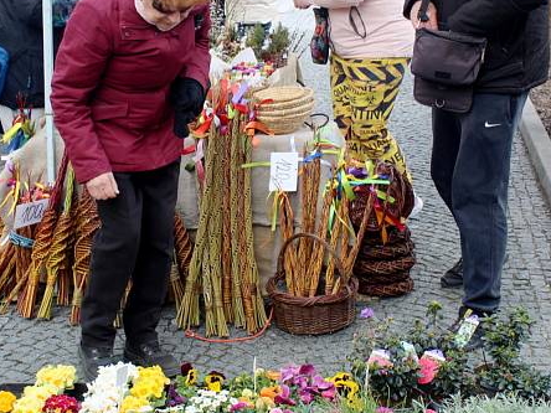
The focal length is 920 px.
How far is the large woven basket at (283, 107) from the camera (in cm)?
459.8
